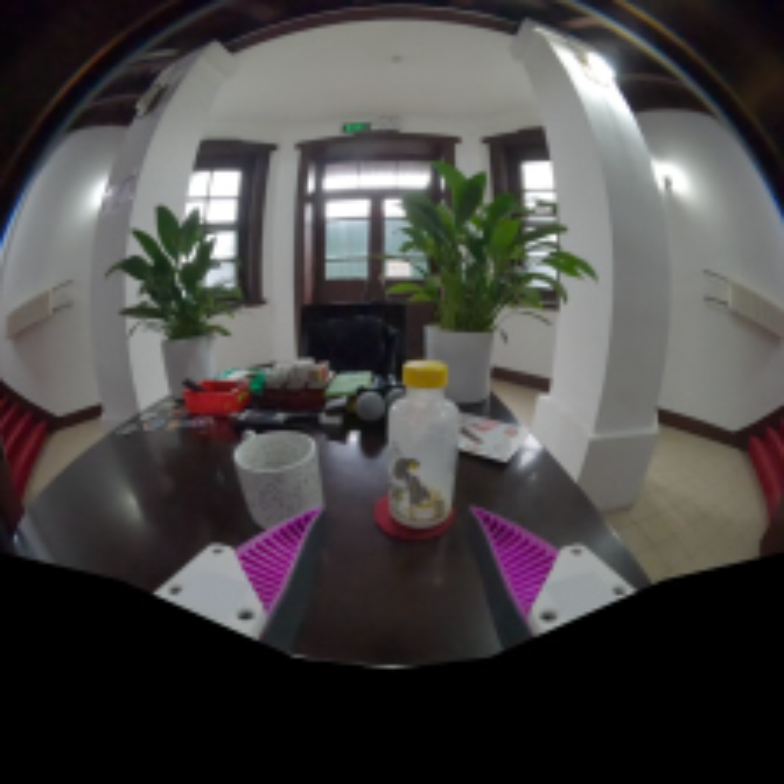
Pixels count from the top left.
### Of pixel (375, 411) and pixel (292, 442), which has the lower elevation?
It's pixel (375, 411).

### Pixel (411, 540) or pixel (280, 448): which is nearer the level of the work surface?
Pixel (411, 540) is lower.

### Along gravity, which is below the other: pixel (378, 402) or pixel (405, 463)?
Pixel (378, 402) is lower.

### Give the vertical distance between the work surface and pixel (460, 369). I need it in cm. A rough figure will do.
It's 8 centimetres up.

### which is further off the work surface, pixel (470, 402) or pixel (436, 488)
It's pixel (436, 488).

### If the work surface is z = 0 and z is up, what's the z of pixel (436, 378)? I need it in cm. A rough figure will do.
It's 16 centimetres up.

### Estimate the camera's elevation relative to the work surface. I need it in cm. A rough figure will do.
The camera is at 23 centimetres.

